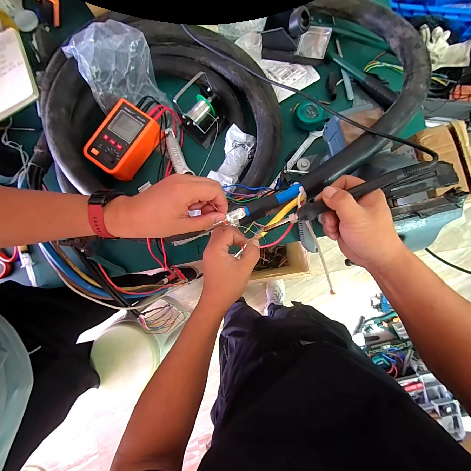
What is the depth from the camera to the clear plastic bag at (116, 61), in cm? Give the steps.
Edge pixels: (62, 48), (171, 107)
True size parallel to the image plane ≈ 27.4 cm
Size in pixels = √((171 − 62)² + (107 − 48)²) = 124 px
Focal length ≈ 210 px
Depth = focal length × true size ÷ size in pixels = 210 × 27.4 ÷ 124 = 46.4 cm
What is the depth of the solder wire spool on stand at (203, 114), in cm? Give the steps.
Edge pixels: (186, 82), (212, 143)
True size parallel to the image plane ≈ 15.1 cm
Size in pixels = √((212 − 186)² + (143 − 82)²) = 66 px
Depth = focal length × true size ÷ size in pixels = 210 × 15.1 ÷ 66 = 48.0 cm
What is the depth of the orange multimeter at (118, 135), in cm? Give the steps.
Edge pixels: (145, 113), (102, 170)
True size parallel to the image plane ≈ 16.4 cm
Size in pixels = √((145 − 102)² + (170 − 113)²) = 71 px
Depth = focal length × true size ÷ size in pixels = 210 × 16.4 ÷ 71 = 48.5 cm
